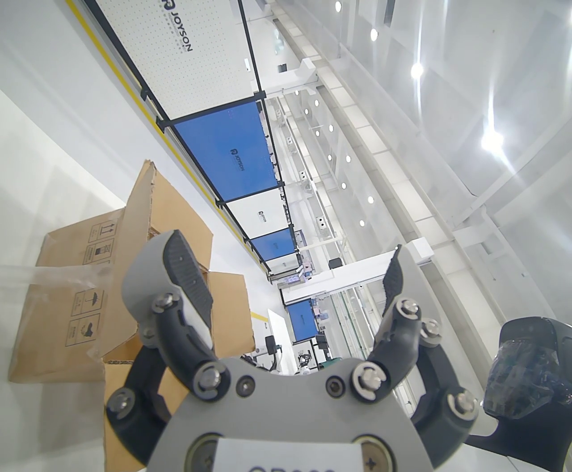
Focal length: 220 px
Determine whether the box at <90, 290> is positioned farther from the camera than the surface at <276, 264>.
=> no
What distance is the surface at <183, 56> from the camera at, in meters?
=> 1.808
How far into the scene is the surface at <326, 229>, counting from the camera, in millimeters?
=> 7647
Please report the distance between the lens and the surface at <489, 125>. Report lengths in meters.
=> 3.789
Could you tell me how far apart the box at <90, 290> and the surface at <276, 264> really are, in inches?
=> 226.2
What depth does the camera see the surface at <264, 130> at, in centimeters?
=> 265.6
